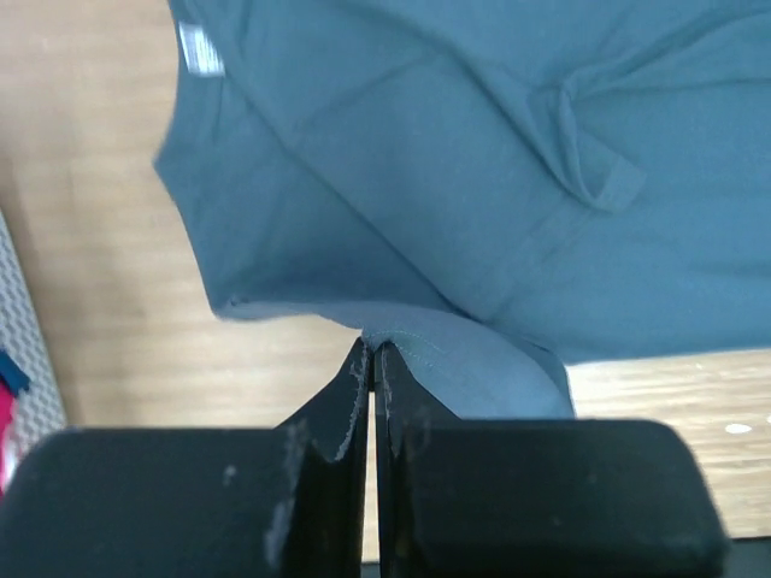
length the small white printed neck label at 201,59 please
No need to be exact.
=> 3 centimetres
